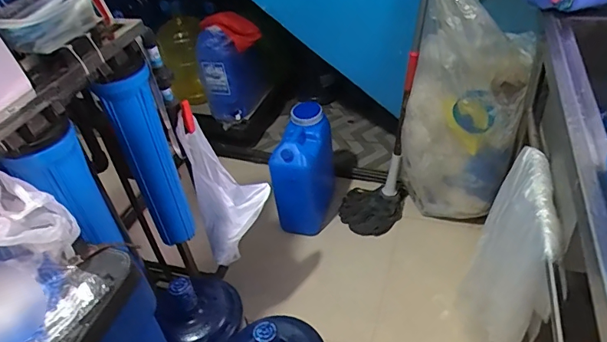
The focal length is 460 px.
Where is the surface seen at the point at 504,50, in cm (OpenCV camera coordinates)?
(60.5, -36.3, 137.9)

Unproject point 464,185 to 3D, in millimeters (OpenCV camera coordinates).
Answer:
(569, 53, 1616)

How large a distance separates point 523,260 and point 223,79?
4.964 feet

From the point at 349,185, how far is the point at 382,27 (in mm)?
681

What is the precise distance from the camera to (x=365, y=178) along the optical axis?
2.088 m

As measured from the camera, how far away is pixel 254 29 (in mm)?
2038

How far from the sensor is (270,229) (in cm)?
179.4

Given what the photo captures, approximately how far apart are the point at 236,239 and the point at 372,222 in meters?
0.716

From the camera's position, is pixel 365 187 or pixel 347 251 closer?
pixel 347 251

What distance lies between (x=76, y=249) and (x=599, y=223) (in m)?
0.851

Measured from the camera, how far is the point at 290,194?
1.713m

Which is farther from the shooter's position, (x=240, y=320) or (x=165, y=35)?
(x=165, y=35)

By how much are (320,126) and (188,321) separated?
34.93 inches

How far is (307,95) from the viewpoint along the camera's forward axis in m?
2.573

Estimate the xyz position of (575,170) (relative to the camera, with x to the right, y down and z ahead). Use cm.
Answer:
(42.9, -0.1, 72.2)

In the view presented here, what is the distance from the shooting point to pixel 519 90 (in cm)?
140.7

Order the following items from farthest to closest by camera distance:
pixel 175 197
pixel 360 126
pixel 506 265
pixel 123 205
pixel 360 126
pixel 123 205
pixel 175 197
pixel 506 265

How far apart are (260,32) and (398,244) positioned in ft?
3.643

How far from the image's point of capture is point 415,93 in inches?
60.88

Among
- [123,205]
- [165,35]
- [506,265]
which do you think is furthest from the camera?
[165,35]

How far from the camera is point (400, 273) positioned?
1663 millimetres

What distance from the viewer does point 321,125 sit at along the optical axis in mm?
1761

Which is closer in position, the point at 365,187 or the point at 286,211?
the point at 286,211
